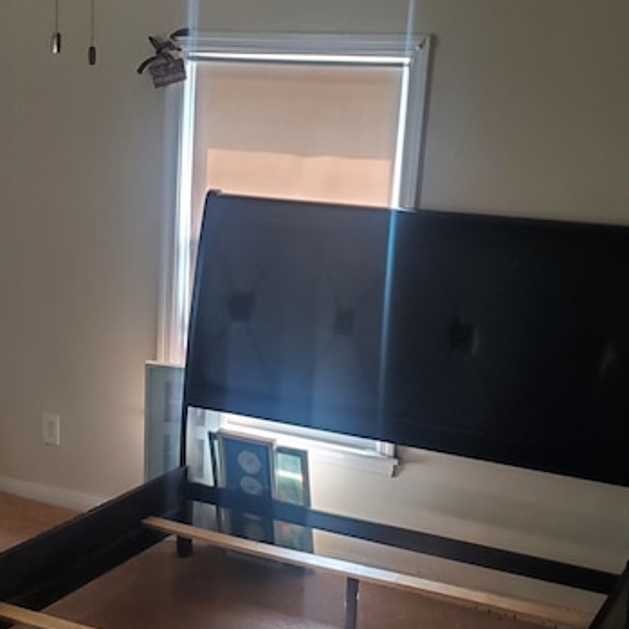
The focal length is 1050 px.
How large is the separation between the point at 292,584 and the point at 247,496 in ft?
1.15

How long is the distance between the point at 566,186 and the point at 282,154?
913 millimetres

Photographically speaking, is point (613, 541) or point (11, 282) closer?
point (613, 541)

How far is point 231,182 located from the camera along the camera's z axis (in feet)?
11.7

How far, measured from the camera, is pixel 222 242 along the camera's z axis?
338 cm

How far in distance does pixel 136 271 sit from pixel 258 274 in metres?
0.59

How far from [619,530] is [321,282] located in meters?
1.15

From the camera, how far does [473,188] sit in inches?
127

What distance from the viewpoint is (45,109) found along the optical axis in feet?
12.4

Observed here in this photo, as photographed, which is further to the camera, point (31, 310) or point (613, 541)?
point (31, 310)

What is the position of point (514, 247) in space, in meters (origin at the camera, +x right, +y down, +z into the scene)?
(0.56, -0.19, 3.05)

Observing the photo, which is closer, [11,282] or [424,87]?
[424,87]

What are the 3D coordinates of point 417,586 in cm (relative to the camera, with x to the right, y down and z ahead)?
(27, 73, 281)

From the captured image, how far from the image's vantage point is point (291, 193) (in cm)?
348

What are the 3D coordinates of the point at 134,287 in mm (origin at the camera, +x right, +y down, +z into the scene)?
(-641, -97, 3724)

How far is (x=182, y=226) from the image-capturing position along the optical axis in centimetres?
365

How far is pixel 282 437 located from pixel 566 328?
1.06 metres

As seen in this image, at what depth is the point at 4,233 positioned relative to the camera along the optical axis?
12.8ft

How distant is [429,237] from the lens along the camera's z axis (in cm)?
315

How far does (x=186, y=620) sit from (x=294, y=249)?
1174mm

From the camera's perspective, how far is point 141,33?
3.60 meters
